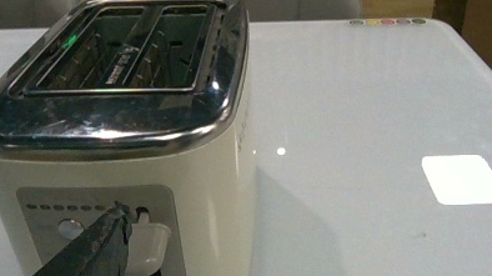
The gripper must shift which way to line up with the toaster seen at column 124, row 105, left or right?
Left
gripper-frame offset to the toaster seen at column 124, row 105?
9.1 cm left; 7.1 cm down; 15.9 cm forward
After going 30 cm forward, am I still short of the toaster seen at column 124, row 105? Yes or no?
No
